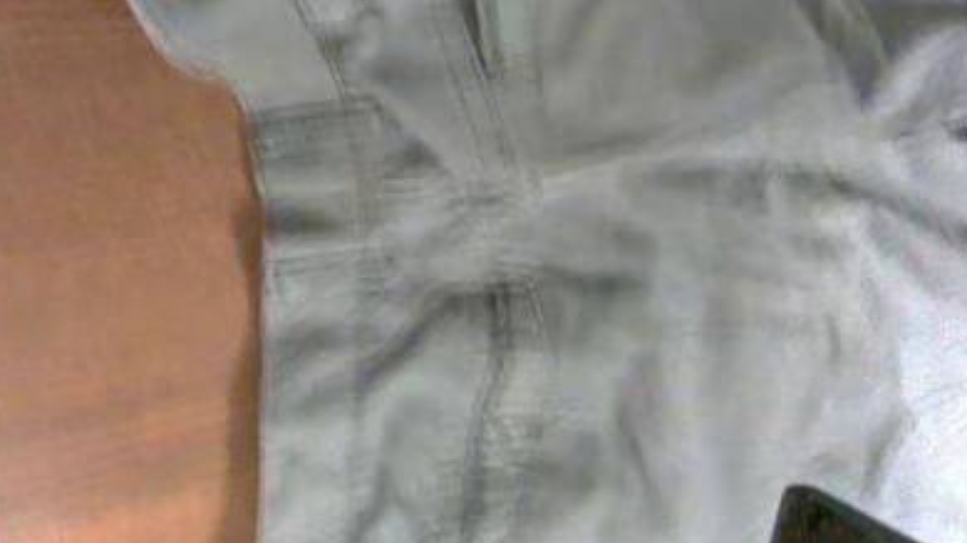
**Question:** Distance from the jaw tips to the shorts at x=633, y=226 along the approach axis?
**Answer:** 250 mm

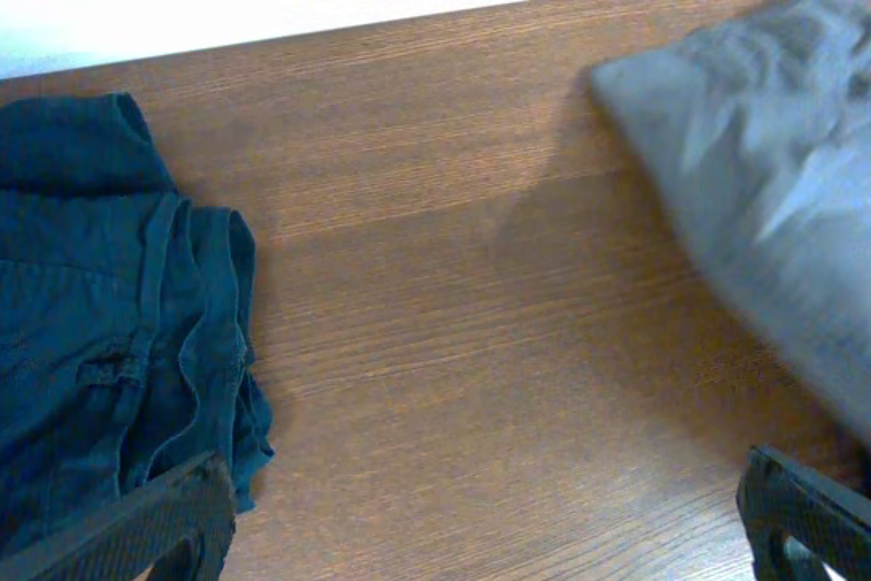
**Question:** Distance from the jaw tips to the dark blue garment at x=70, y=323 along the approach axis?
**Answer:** 181 mm

